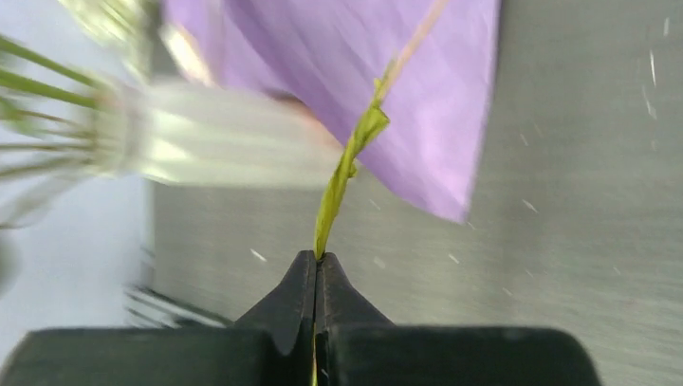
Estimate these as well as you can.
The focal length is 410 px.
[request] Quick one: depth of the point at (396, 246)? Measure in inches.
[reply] The point at (396, 246) sits about 15.7 in away.
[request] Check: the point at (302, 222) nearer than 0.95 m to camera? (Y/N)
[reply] Y
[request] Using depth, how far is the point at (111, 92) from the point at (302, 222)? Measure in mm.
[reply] About 263 mm, straight-line.
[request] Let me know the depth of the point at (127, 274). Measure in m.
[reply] The camera is 0.777 m from the point at (127, 274).
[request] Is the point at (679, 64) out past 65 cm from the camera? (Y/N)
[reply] N
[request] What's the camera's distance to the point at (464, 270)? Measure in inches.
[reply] 13.9 in, roughly.
